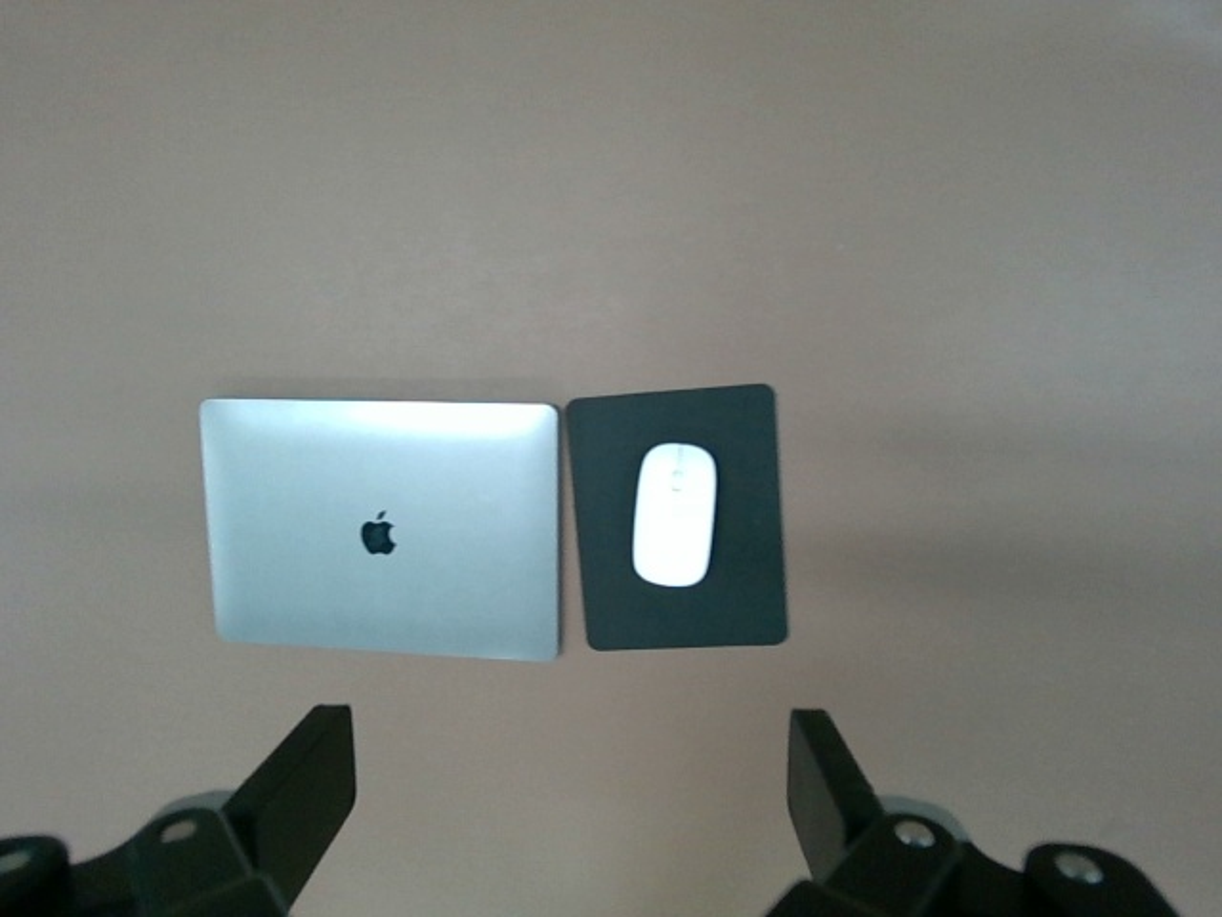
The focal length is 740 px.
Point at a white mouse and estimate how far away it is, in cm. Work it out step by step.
Position in the image: (676, 486)
Edges: (669, 586), (680, 443)
Apparent size = √((680 − 669)² + (586 − 443)²) = 143 px
Real size ≈ 11.2 cm
Depth = focal length × real size / apparent size = 740 × 11.2 / 143 = 58.0 cm
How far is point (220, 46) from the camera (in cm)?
58.3
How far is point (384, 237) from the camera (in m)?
0.59
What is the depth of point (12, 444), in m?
0.65
